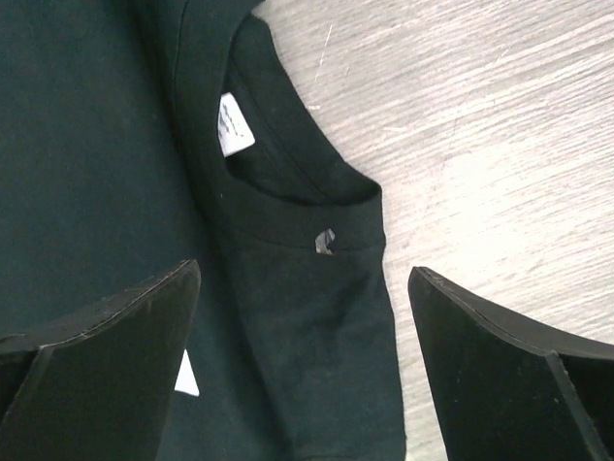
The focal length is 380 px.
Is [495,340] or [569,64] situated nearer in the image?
[495,340]

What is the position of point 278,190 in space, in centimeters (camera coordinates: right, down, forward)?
(-1.6, -2.2, 21.5)

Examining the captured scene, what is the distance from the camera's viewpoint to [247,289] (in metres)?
0.23

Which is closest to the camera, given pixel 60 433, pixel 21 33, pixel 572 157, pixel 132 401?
pixel 60 433

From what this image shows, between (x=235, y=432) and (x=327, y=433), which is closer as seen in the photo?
(x=235, y=432)

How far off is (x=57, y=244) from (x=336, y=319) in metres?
0.17

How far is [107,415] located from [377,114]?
182 millimetres

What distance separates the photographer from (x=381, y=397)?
0.797 ft

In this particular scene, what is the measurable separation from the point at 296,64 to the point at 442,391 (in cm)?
17.0

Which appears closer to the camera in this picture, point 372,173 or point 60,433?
point 60,433

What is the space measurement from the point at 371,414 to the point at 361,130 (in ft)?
0.59

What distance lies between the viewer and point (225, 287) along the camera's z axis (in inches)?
8.68

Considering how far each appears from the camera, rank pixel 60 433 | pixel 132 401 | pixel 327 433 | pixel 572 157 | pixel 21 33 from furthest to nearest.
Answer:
pixel 327 433, pixel 572 157, pixel 21 33, pixel 132 401, pixel 60 433

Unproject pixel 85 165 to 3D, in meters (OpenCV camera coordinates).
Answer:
(-0.117, -0.034, 0.199)

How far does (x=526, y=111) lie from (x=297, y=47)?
130 mm

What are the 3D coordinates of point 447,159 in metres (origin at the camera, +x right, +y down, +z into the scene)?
(0.079, -0.040, 0.213)

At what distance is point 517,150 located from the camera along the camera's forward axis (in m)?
0.21

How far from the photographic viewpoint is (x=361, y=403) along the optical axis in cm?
24.4

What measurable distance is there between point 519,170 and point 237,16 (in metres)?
0.17

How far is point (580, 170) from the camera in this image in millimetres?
213

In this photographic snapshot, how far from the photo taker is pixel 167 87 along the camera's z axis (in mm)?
201

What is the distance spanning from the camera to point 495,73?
0.666 feet

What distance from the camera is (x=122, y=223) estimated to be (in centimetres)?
20.6
